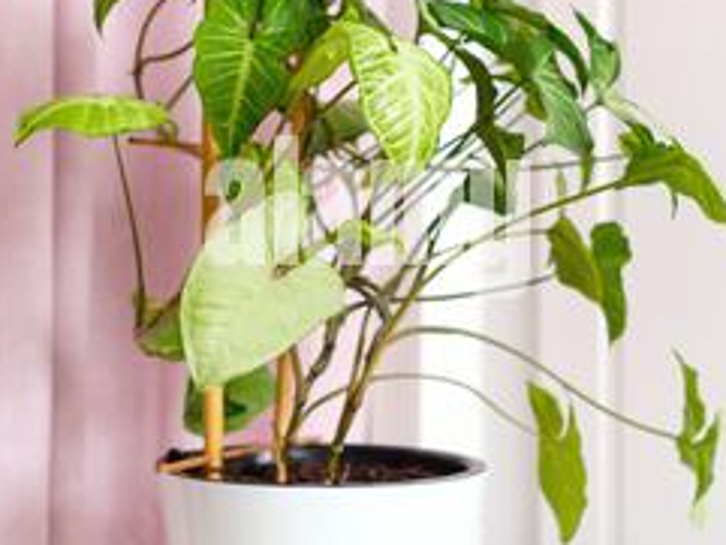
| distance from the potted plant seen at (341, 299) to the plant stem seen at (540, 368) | 0.179 meters. |
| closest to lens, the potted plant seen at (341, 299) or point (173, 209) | The potted plant seen at (341, 299). |
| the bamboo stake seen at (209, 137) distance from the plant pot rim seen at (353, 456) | 0.192 meters. |
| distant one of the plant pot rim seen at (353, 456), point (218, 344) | The plant pot rim seen at (353, 456). |
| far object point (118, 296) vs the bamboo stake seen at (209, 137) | Point (118, 296). |
